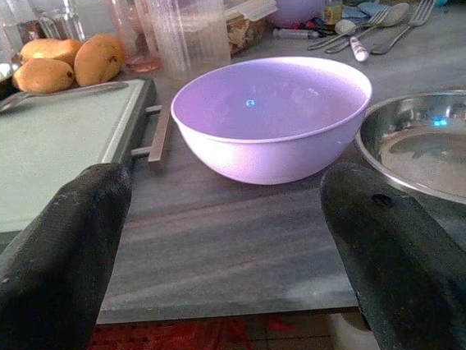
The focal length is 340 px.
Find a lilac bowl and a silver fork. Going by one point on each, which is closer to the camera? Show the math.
Lilac bowl: at (267, 120), depth: about 28.3 cm
Silver fork: at (421, 15), depth: about 50.8 cm
Comparison: 28.3 < 50.8
Closer: lilac bowl
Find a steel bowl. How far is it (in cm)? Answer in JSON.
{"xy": [410, 138], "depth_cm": 24.7}
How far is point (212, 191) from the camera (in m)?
0.252
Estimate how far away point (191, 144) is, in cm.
22.5
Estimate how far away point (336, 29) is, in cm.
50.4
